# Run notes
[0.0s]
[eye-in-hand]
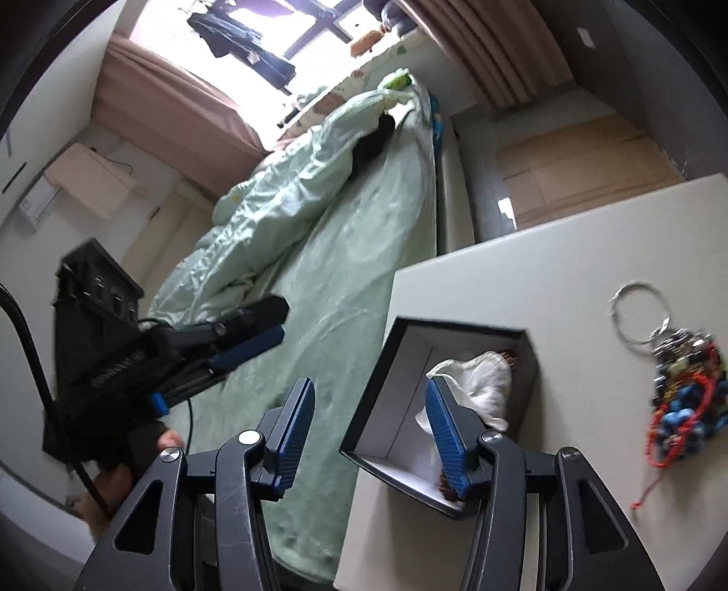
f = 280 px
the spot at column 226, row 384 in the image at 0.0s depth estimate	0.546 m.
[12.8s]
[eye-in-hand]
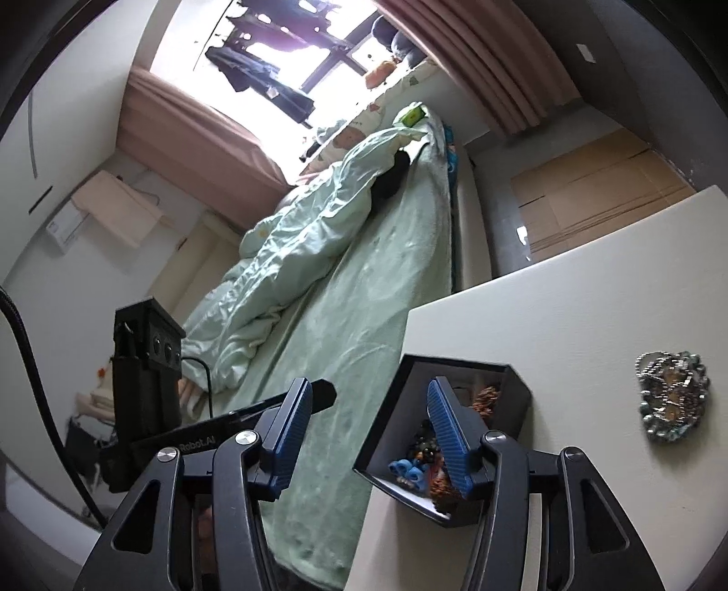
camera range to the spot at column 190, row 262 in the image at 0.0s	1.180 m.
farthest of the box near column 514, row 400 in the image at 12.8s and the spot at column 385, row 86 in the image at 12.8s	The spot at column 385, row 86 in the image at 12.8s.
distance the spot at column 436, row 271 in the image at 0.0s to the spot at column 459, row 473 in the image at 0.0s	0.250 m.
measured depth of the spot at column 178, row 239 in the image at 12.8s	2.023 m.
